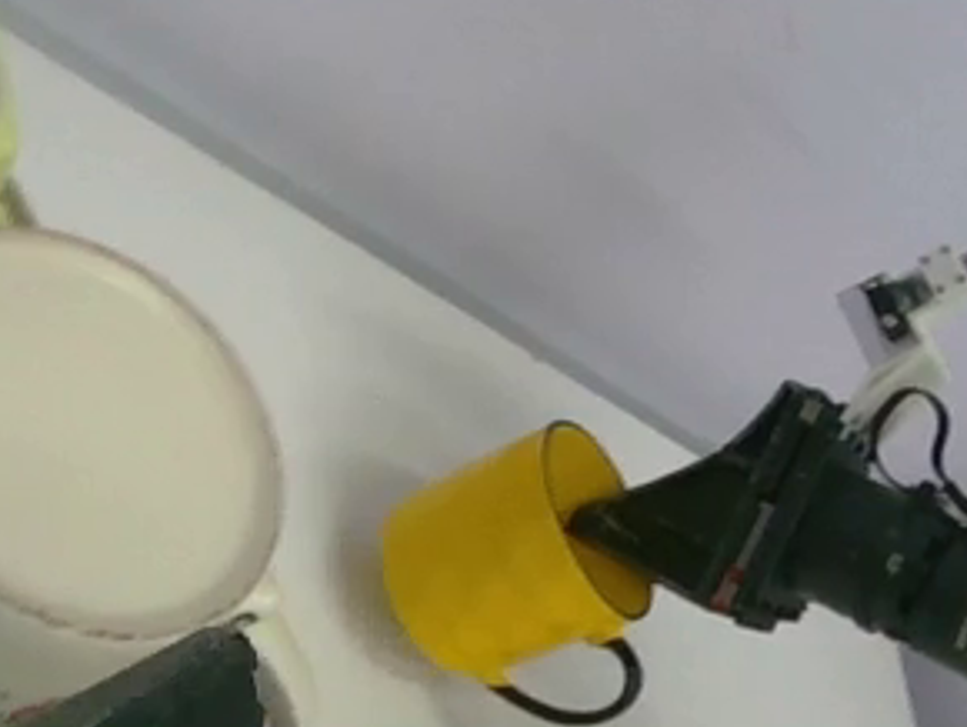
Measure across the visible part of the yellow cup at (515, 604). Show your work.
Physical size ≈ 8.6 cm
Edge pixels: (425, 650), (610, 557)
Size in the image = sqrt((610 - 425)^2 + (650 - 557)^2) = 207 px
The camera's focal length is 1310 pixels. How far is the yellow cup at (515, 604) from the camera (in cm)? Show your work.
Distance from the camera = focal length * physical size / size in the image = 1310 * 8.6 / 207 = 54.4 cm
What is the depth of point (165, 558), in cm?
28.8
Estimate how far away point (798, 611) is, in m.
0.55
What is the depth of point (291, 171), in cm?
64.4
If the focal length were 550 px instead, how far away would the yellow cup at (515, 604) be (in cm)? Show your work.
Distance from the camera = focal length * physical size / size in the image = 550 * 8.6 / 207 = 22.9 cm
